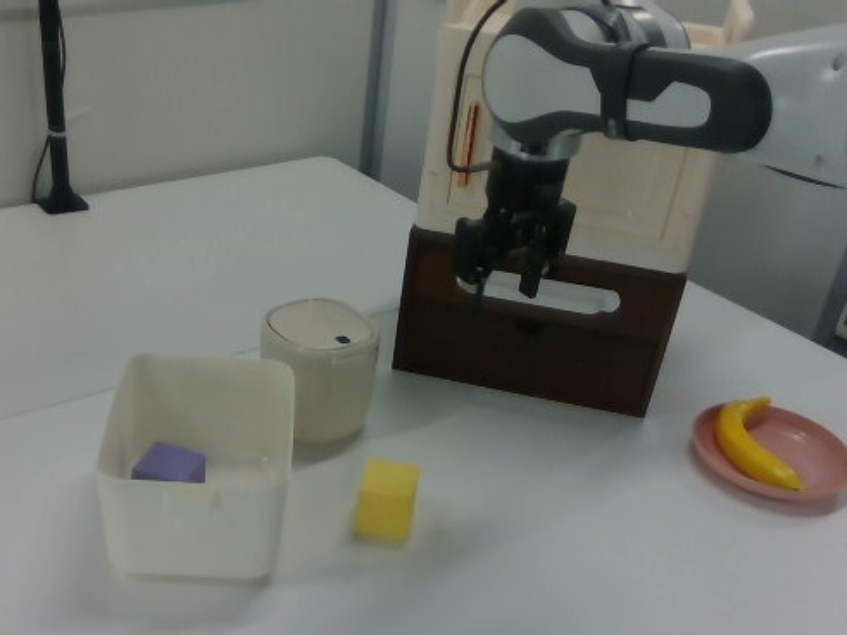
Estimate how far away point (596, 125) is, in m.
0.773
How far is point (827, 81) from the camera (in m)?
0.661
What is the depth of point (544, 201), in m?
0.993
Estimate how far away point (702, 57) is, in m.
0.705
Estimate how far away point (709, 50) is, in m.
0.711
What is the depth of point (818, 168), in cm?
68.9
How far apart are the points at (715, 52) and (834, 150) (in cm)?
10.4
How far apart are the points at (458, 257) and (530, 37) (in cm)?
27.4
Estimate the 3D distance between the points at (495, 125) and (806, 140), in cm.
34.5
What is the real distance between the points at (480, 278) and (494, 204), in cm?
7.5
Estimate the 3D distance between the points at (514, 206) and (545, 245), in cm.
8.3
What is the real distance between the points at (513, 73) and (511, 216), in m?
0.225
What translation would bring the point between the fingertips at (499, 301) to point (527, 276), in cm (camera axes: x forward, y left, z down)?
1.1, -3.1, -2.7
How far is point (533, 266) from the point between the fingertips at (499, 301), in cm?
5.1
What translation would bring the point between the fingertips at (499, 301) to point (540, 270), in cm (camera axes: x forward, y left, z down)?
-0.8, -4.2, -3.1
